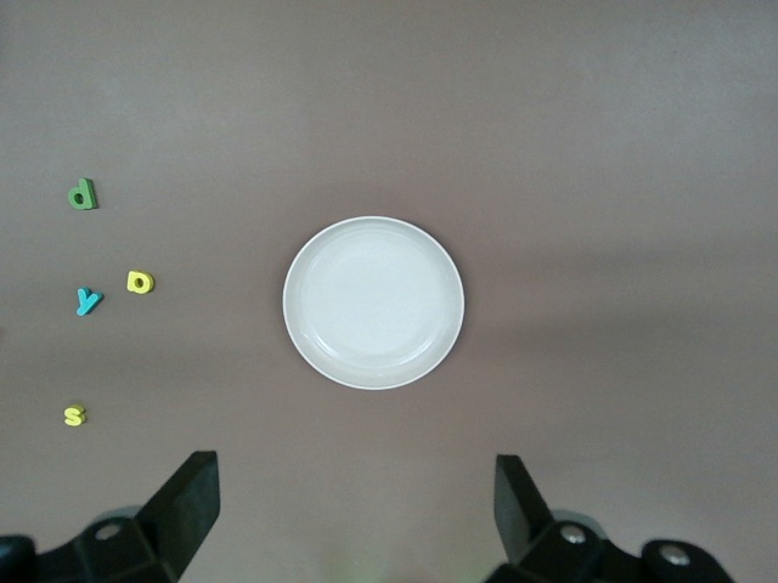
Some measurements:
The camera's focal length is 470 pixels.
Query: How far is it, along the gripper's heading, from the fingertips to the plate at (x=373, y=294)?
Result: 37.3 cm
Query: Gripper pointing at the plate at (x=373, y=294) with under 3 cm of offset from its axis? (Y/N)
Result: Y
